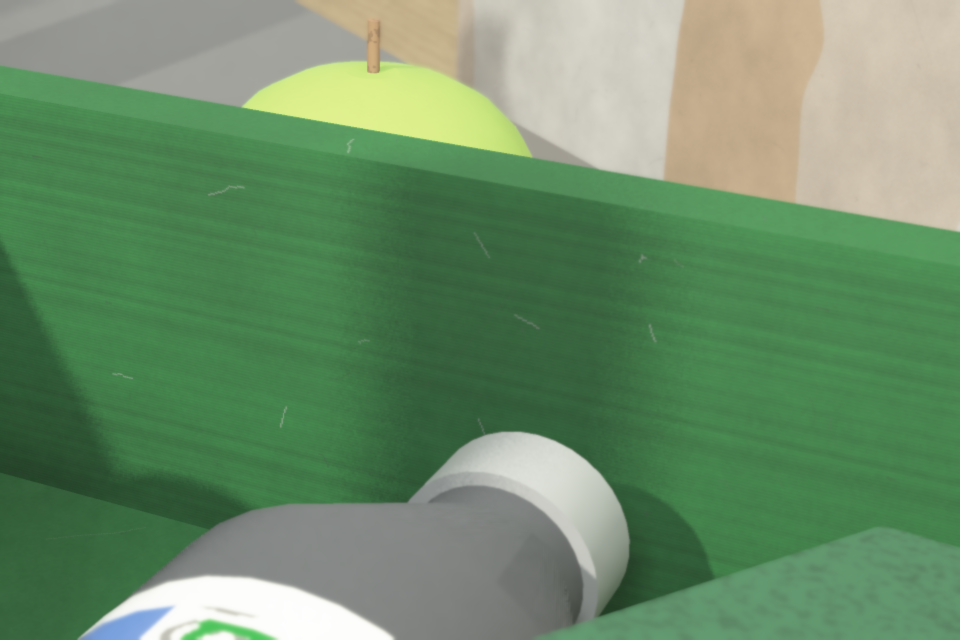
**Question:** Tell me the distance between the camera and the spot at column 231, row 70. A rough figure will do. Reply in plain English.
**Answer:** The spot at column 231, row 70 sits about 577 mm away.

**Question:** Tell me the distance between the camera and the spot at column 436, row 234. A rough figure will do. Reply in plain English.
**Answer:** The spot at column 436, row 234 sits about 262 mm away.

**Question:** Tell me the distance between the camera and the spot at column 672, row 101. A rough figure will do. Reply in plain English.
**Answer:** The spot at column 672, row 101 sits about 754 mm away.

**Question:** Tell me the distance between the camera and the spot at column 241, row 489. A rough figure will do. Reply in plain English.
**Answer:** The spot at column 241, row 489 sits about 295 mm away.

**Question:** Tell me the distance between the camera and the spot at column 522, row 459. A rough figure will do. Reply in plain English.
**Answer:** The spot at column 522, row 459 sits about 235 mm away.

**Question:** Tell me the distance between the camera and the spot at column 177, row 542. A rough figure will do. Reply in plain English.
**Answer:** The spot at column 177, row 542 sits about 297 mm away.

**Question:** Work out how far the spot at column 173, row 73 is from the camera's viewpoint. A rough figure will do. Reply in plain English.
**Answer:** Around 571 mm.

